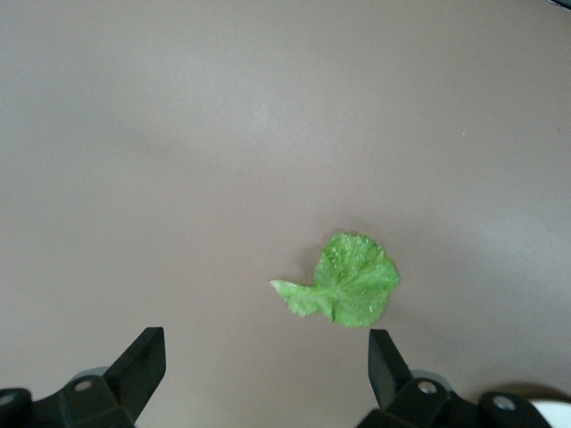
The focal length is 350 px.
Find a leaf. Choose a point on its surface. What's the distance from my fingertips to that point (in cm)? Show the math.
Where the fingertips would meet: pixel (266, 348), depth: about 16.4 cm
Leaf: pixel (355, 276), depth: about 46.0 cm
Forward = object depth - fingertip depth = 46.0 - 16.4 = 29.6 cm
Right of the fingertips: about 10.0 cm
Down from the fingertips: about 1.6 cm
Straight-line distance = sqrt(forward^2 + right^2 + down^2) = sqrt(29.6^2 + 10.0^2 + 1.6^2) = 31.3 cm
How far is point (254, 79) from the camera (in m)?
0.463
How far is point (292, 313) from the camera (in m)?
0.497
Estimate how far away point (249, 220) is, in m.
0.489
